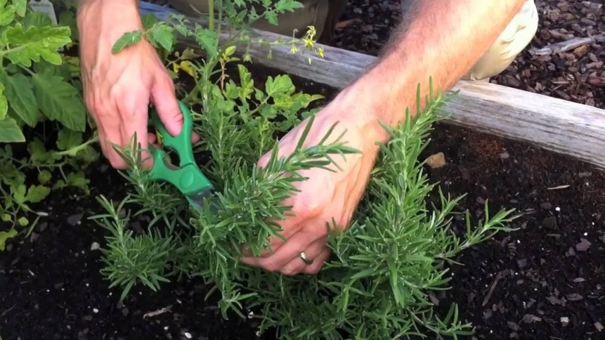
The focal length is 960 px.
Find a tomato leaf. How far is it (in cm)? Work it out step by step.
Location: (59, 101)
Endpoints: (35, 74), (84, 128)
Size in pixels = sqrt((84 - 35)^2 + (128 - 74)^2) = 73 px
True size ≈ 7.4 cm
Distance from the camera = focal length * true size / size in pixels = 960 * 7.4 / 73 = 97.3 cm
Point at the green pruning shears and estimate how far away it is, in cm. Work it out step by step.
Location: (185, 164)
Endpoints: (152, 108), (198, 208)
Size in pixels = sqrt((198 - 152)^2 + (208 - 108)^2) = 110 px
True size ≈ 10.2 cm
Distance from the camera = focal length * true size / size in pixels = 960 * 10.2 / 110 = 89.0 cm
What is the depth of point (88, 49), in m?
0.973
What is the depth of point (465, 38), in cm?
100.3
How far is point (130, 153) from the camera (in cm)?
86.0
